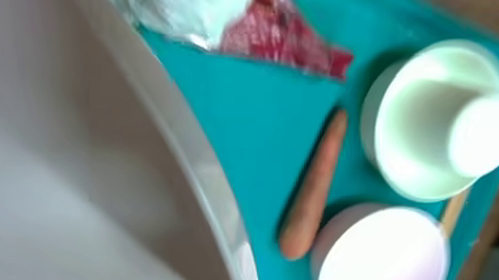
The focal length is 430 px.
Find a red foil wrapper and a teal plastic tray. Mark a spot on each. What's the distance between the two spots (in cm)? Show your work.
Red foil wrapper: pixel (273, 35), depth ~ 29.8 cm
Teal plastic tray: pixel (263, 105), depth ~ 32.7 cm
Offset across the image ~ 4.4 cm
Depth offset = 32.7 - 29.8 = 2.9 cm
Straight-line distance = sqrt(offset across the image**2 + depth offset**2) = sqrt(4.4**2 + 2.9**2) = 5.3 cm
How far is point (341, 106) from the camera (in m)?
0.344
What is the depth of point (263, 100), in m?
0.326
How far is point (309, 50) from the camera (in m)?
0.302
